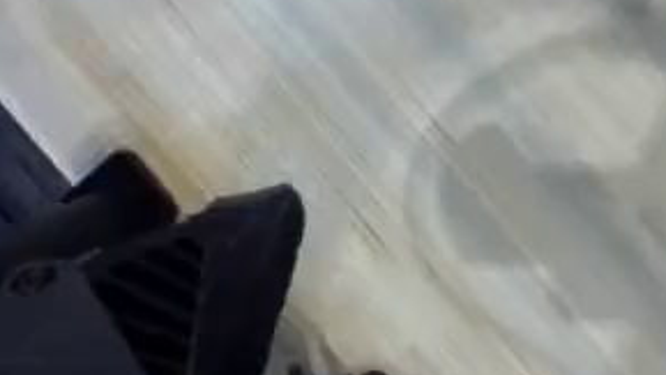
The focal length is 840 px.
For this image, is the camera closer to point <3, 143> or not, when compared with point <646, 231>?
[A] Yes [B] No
B
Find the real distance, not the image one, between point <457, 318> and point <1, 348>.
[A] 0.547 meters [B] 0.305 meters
B
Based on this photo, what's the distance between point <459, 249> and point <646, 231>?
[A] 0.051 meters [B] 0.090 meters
B
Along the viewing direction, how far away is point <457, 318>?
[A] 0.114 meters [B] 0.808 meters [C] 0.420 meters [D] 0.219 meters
C
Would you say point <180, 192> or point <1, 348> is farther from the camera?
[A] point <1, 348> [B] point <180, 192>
B
